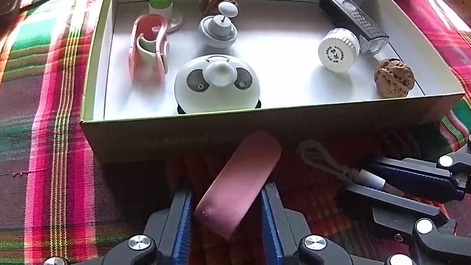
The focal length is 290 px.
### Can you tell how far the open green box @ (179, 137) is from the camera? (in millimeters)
119 mm.

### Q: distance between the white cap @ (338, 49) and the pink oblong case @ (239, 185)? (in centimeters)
11.9 cm.

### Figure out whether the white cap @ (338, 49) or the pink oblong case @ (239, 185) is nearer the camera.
The pink oblong case.

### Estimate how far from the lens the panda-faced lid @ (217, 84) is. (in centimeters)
14.1 cm.

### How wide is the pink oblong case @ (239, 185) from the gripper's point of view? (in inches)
0.7 in.

